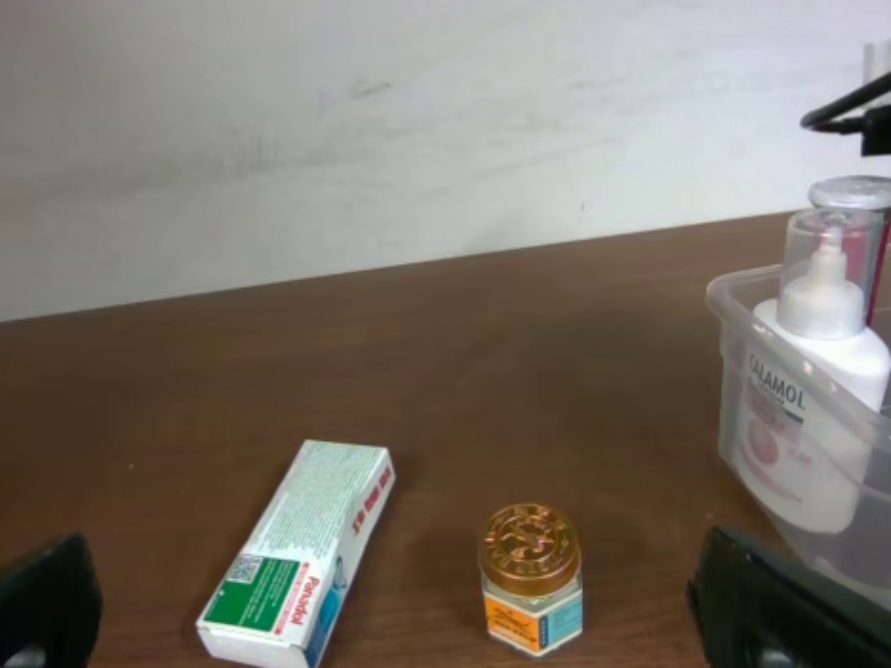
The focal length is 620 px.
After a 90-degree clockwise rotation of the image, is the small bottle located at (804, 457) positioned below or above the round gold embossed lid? Below.
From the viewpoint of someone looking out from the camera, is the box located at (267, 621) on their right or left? Left.
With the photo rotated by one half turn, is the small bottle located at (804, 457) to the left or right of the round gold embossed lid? Left.
